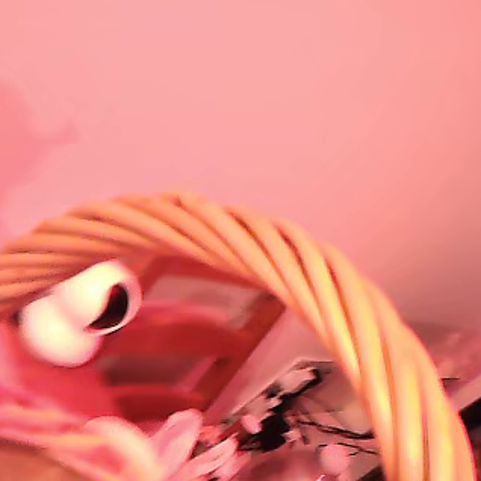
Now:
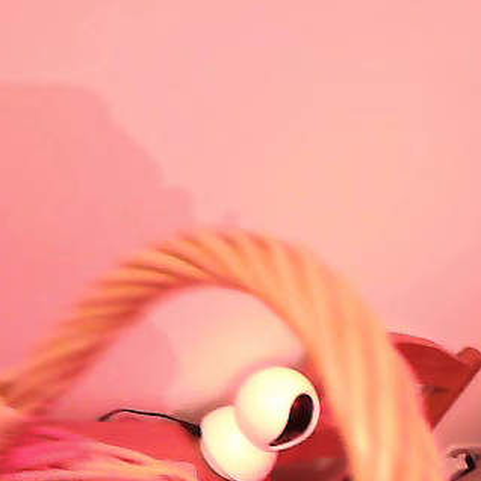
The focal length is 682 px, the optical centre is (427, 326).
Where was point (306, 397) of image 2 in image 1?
[121, 286]
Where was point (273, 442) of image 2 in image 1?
[89, 326]
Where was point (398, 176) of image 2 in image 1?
[202, 85]
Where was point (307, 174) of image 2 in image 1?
[107, 76]
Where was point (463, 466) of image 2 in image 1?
[309, 378]
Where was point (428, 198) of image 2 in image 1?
[236, 110]
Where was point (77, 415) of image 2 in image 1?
out of view
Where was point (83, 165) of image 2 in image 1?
out of view
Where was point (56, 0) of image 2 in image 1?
out of view
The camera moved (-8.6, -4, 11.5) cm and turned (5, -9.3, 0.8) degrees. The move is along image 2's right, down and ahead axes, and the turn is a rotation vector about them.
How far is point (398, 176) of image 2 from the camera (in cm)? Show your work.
Same point in image 1: (202, 85)
Lens distortion: small
Corrected for the turn = (202, 85) rotated by (-5, 9.3, -0.8) degrees = (321, 160)
Parallax in x = 321 − 398 = -77 px
Pixels from centre = 321 − 427 = -106 px
Depth = (focal length × move right − pixels from centre × move ahead) / parallax = (682 × (-8.6) − (-106) × 11.5) / (-77) = (-5865.2 − (-1219)) / (-77) = -4646.2 / (-77) = 60.3 cm
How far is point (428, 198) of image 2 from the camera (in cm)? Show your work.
Same point in image 1: (236, 110)
Lens distortion: small
Corrected for the turn = (236, 110) rotated by (-5, 9.3, -0.8) degrees = (352, 181)
Parallax in x = 352 − 428 = -76 px
Pixels from centre = 352 − 427 = -75 px
Depth = (focal length × move right − pixels from centre × move ahead) / parallax = (682 × (-8.6) − (-75) × 11.5) / (-76) = (-5865.2 − (-862.5)) / (-76) = -5002.7 / (-76) = 65.8 cm
